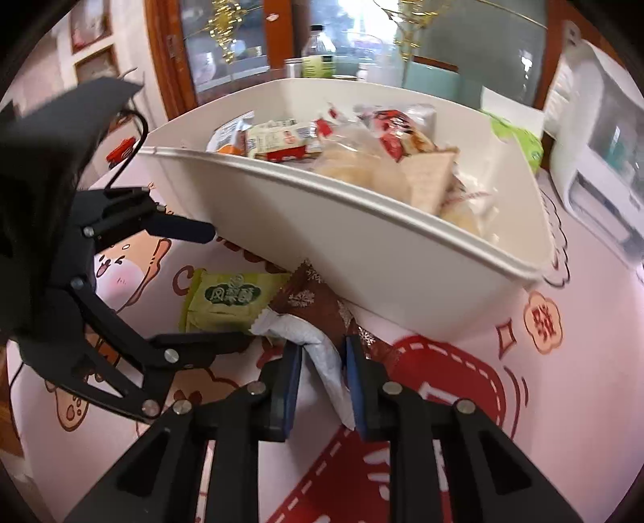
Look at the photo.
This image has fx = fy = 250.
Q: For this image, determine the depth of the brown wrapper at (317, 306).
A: Approximately 126 mm.
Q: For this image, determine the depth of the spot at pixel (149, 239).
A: Approximately 200 mm.
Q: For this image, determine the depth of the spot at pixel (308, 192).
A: Approximately 92 mm.
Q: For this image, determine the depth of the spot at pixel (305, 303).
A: Approximately 122 mm.
